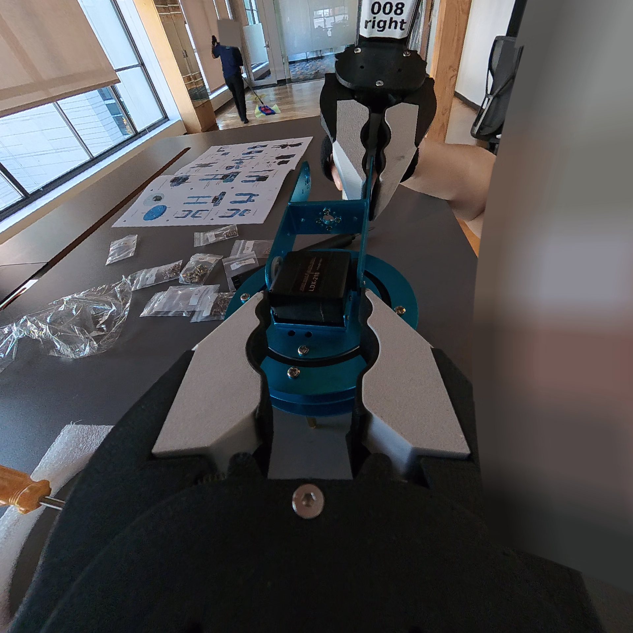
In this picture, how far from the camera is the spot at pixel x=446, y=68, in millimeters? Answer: approx. 2055 millimeters
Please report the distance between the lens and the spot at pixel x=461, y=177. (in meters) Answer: approx. 0.349 meters
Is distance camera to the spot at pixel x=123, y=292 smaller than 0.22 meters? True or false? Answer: false
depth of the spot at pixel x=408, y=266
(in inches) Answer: approx. 11.6 inches
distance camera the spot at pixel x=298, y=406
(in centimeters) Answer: approx. 14.0 centimeters
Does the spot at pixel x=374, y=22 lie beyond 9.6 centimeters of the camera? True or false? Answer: true
